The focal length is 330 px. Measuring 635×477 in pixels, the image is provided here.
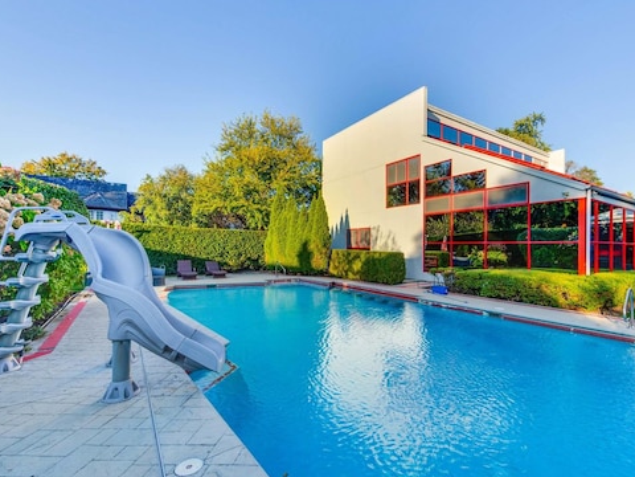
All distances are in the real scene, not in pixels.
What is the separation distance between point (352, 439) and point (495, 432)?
1737mm

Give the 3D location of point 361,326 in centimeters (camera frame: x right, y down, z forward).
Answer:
(125, 239, 879)

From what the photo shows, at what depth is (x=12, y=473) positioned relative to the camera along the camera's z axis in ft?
9.70

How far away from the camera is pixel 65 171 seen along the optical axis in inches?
1890

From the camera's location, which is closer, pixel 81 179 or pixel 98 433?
pixel 98 433

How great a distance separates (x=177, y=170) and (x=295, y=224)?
844 inches

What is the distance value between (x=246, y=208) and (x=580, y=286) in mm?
20793

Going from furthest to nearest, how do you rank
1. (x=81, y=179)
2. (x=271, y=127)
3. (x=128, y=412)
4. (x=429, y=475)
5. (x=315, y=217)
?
1. (x=81, y=179)
2. (x=271, y=127)
3. (x=315, y=217)
4. (x=128, y=412)
5. (x=429, y=475)

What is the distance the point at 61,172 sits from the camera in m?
47.8

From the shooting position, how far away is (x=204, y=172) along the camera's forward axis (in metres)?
26.8

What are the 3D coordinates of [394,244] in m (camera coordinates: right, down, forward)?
(4.11, 0.32, 16.82)

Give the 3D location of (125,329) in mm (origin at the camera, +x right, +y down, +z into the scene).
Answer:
(-2231, 1074, 4103)

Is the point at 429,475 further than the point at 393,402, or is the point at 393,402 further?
the point at 393,402

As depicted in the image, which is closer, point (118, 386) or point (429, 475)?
point (429, 475)

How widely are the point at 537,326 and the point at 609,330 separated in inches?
57.6

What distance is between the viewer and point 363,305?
11683mm

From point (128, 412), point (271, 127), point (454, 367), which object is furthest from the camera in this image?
point (271, 127)

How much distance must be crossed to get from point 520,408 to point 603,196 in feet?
29.5

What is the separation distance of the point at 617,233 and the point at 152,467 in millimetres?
22155

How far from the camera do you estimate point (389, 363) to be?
237 inches

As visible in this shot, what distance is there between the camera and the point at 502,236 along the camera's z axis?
61.3ft

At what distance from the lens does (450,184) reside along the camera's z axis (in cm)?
1392

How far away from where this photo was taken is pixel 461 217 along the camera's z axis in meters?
14.5
